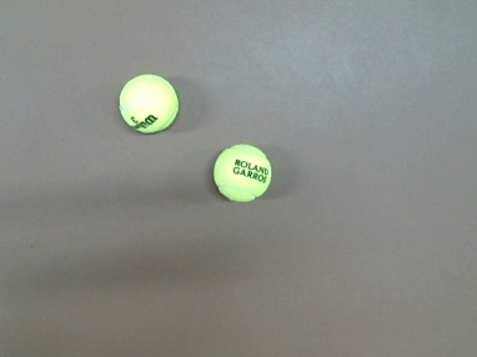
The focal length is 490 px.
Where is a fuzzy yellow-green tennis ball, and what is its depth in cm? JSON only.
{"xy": [244, 172], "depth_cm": 55.1}
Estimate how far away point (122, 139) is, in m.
0.615
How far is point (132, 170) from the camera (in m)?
0.621
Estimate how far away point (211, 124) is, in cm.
60.5
